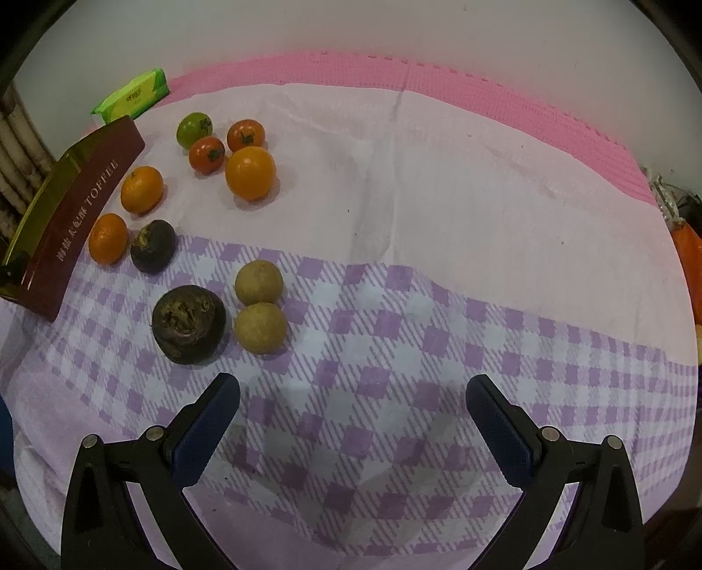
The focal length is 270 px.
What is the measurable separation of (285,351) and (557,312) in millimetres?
165

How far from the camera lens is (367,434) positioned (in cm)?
10.2

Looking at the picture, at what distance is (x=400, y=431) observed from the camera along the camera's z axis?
0.336 feet

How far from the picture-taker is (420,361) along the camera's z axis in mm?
116

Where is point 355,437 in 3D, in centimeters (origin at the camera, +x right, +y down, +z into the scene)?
(0.3, 6.0, 10.2)

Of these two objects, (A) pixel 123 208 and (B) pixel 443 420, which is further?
(A) pixel 123 208

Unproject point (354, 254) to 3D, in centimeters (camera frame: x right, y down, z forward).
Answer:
(0.3, -2.2, 14.7)

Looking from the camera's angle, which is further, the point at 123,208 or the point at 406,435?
the point at 123,208

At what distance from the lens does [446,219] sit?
0.520 feet

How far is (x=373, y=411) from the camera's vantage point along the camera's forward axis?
10.6cm

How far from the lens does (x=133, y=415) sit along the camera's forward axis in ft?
0.356

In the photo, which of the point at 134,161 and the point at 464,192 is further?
the point at 134,161

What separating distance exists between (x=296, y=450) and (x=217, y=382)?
4.8cm

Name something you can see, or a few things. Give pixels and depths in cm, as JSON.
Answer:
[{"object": "smaller dark fruit", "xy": [154, 247], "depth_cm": 13.5}, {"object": "pink mat", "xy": [438, 74], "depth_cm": 27.2}, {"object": "green fruit", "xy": [194, 128], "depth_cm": 17.9}, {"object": "large dark fruit", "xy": [190, 323], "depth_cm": 11.0}]

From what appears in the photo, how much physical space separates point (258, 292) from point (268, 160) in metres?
0.089

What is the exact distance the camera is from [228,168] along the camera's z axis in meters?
0.144

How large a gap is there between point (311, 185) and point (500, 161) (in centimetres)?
16.2

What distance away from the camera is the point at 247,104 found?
0.236 metres
